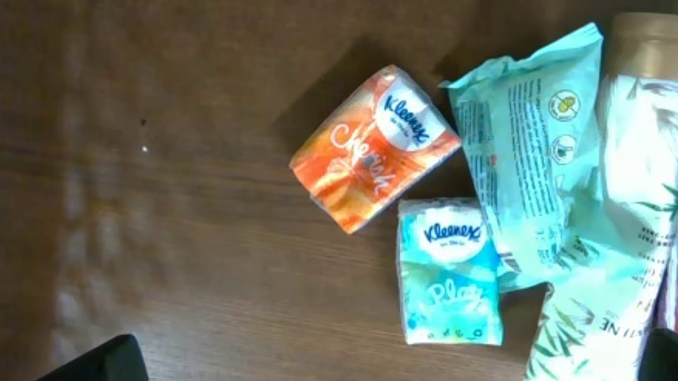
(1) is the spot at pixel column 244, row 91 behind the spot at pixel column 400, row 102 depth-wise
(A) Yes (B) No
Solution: (A) Yes
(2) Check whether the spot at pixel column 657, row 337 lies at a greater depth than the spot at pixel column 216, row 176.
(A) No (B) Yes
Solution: (A) No
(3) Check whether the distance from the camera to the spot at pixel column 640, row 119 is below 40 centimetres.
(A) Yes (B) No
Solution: (A) Yes
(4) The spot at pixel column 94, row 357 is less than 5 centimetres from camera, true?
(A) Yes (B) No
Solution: (B) No
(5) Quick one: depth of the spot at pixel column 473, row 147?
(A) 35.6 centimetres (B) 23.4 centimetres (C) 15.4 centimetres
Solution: (B) 23.4 centimetres
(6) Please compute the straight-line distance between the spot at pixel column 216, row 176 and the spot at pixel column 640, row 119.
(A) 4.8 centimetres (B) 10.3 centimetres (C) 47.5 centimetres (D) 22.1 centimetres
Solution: (D) 22.1 centimetres
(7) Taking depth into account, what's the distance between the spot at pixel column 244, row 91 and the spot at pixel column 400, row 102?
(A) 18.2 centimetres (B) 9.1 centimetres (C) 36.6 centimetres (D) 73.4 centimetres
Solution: (B) 9.1 centimetres
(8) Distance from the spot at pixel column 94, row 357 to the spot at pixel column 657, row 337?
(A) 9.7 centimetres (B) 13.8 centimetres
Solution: (A) 9.7 centimetres
